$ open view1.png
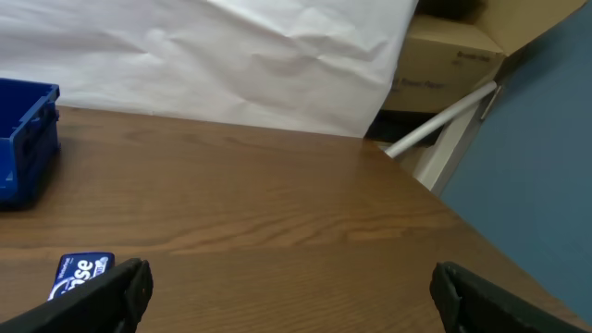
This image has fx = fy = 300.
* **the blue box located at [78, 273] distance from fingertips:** 230 mm
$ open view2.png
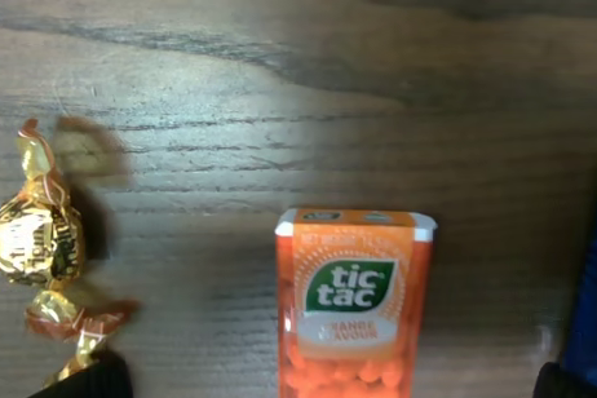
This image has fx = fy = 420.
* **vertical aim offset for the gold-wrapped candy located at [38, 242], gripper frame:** up 27 mm
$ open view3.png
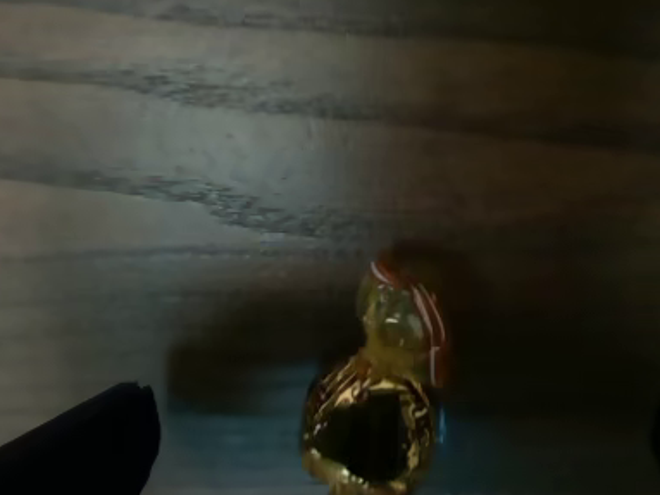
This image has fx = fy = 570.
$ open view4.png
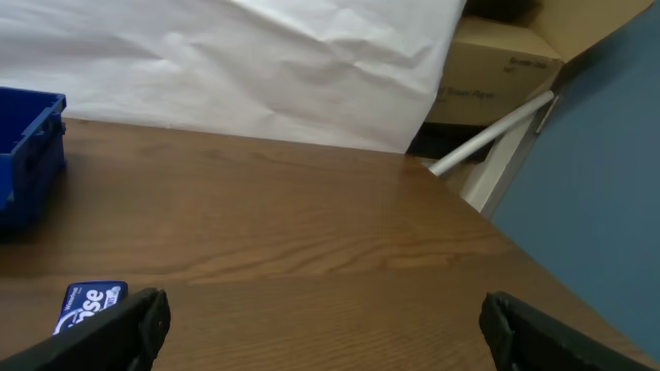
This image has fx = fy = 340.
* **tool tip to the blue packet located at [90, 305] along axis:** 96 mm
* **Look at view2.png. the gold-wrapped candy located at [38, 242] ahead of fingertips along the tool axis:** 17 mm
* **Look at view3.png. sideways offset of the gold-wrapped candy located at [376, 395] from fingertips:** left 6 mm
